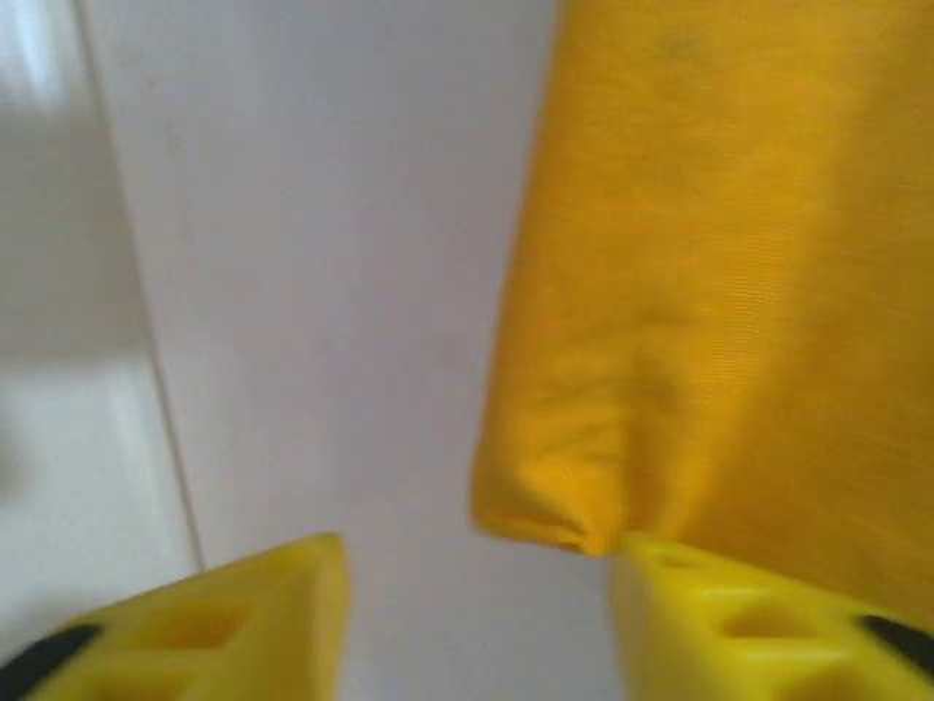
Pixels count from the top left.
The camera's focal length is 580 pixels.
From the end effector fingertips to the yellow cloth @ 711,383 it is 5.3 cm.
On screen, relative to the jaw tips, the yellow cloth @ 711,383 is higher.
